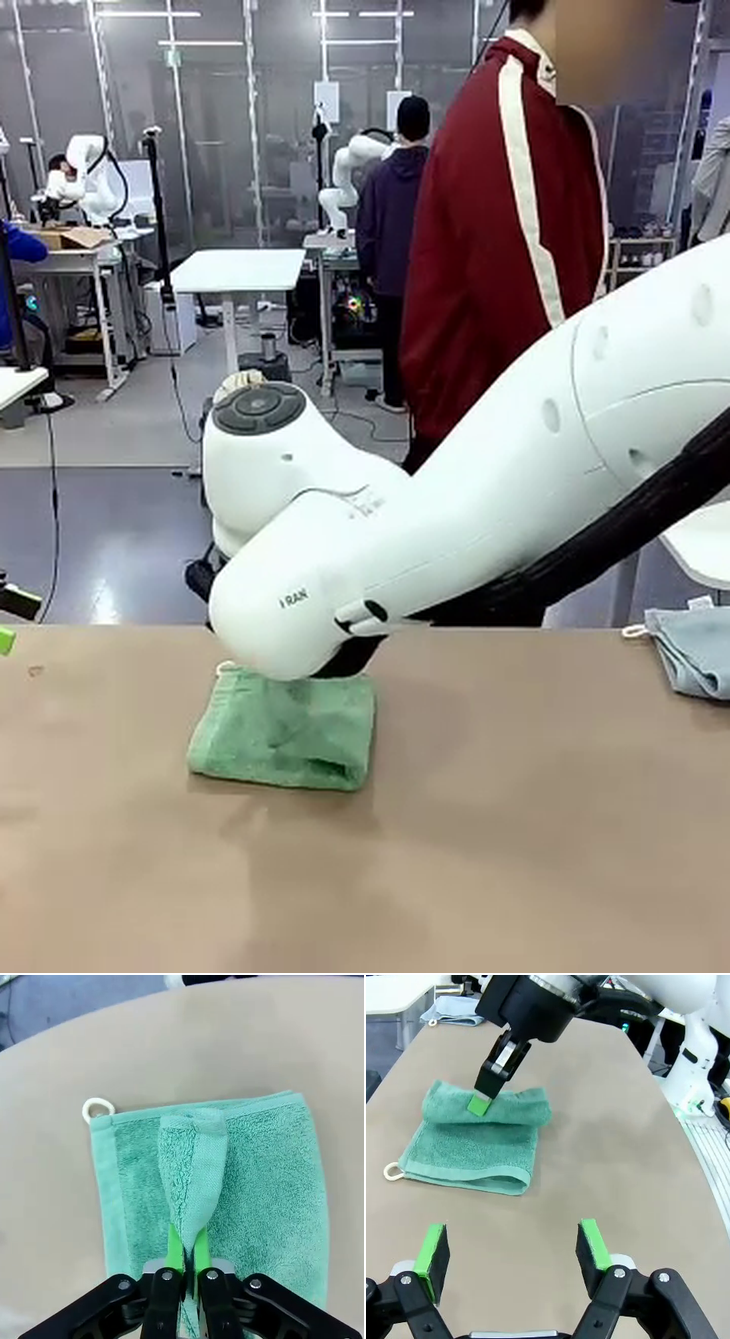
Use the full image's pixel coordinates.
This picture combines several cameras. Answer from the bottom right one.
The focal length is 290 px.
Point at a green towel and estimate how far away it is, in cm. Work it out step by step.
Position in the image: (477, 1133)
Edges: (420, 1126), (536, 1143)
Size in pixels = √((536 − 420)² + (1143 − 1126)²) = 117 px
True size ≈ 17.7 cm
Depth = focal length × true size ÷ size in pixels = 290 × 17.7 ÷ 117 = 43.9 cm
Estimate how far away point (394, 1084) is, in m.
0.504
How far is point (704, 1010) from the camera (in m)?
0.618
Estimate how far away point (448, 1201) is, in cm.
34.6
